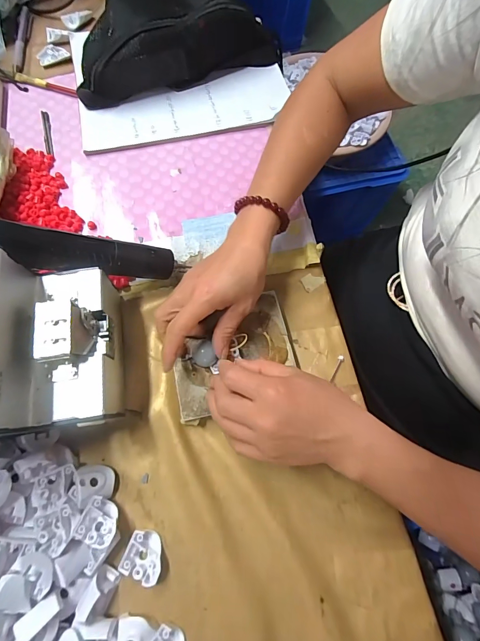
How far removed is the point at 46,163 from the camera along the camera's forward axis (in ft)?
1.346

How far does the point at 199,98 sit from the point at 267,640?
0.586m

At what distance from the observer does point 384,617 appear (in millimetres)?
348

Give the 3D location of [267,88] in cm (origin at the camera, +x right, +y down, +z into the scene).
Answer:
(3.8, -34.6, 46.1)

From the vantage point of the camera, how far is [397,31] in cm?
23.4

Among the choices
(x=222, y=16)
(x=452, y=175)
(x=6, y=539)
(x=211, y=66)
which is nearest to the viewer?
(x=452, y=175)

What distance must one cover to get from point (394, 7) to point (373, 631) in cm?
49.4

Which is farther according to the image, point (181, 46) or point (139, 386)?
point (181, 46)

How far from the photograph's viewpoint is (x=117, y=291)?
1.227ft

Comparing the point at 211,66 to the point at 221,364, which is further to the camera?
the point at 211,66

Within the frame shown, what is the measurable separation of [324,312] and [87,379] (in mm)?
249

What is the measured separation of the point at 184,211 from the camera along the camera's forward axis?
0.408 meters

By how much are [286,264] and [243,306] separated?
0.388 feet

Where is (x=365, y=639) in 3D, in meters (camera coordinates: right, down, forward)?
(0.097, 0.246, 0.342)

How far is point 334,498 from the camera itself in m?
0.357

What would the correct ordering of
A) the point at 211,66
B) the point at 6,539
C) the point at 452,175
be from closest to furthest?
1. the point at 452,175
2. the point at 6,539
3. the point at 211,66

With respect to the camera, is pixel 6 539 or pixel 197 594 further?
pixel 197 594

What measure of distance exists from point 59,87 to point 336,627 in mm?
682

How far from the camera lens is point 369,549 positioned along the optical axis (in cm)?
35.3

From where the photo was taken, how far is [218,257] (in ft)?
1.014

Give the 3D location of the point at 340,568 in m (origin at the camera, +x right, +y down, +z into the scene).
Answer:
(0.083, 0.202, 0.351)

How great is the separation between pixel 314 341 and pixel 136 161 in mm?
317

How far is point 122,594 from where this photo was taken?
33.2cm
